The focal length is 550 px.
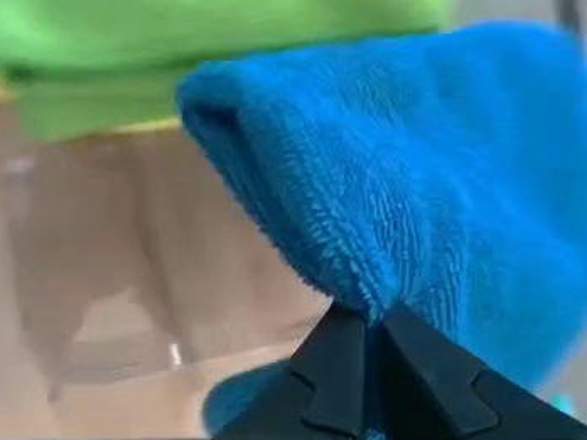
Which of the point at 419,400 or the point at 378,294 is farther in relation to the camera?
the point at 378,294

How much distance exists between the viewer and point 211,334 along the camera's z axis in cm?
24.3

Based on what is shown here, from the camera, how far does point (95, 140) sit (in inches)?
8.73

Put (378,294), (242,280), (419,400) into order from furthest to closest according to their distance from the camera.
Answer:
1. (242,280)
2. (378,294)
3. (419,400)

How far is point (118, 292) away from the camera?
228 millimetres

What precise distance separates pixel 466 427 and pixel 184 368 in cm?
19.5

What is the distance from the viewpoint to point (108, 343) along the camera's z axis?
22.7 cm

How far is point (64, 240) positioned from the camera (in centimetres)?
21.9

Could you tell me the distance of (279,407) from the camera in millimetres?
64

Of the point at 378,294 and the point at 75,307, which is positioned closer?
the point at 378,294

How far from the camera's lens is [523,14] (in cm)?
30.8

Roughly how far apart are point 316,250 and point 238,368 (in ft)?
0.53

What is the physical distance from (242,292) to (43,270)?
0.08m

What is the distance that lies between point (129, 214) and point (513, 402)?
0.19m

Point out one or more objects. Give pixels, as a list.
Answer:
- dark blue towel [466, 164]

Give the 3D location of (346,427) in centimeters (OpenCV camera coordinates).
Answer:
(0.6, 2.3, 6.0)

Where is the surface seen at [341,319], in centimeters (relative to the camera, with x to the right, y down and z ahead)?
(0.8, 1.7, 9.2)

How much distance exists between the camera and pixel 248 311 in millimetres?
249
